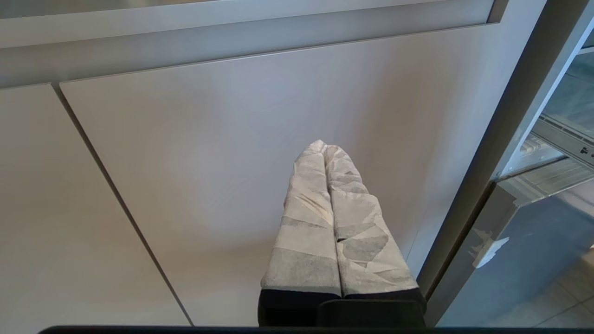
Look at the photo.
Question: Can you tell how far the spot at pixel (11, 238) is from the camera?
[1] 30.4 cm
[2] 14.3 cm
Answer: 1

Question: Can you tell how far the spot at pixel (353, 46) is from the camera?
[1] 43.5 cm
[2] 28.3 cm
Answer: 2

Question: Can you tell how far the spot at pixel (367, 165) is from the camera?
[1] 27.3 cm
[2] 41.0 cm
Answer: 2

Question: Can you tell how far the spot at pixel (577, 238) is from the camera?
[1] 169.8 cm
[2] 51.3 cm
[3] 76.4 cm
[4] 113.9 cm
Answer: 3

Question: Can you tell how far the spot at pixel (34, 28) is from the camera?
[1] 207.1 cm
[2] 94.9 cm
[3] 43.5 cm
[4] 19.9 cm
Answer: 4

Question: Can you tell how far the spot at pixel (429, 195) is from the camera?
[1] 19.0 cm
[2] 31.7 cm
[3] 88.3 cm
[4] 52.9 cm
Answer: 4

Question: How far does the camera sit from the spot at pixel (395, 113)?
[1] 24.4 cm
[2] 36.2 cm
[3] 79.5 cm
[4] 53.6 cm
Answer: 2

